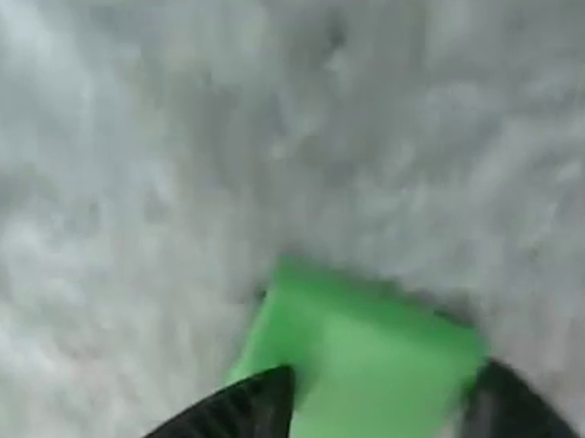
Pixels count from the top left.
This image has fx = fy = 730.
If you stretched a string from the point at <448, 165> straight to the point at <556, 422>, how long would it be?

0.041 metres

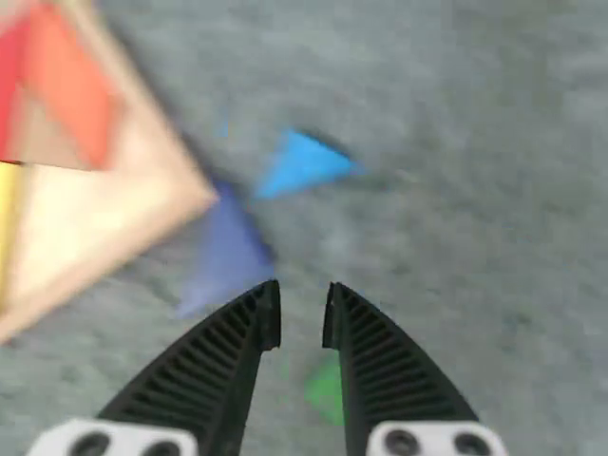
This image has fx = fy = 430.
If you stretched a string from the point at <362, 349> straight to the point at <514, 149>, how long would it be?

0.143 metres

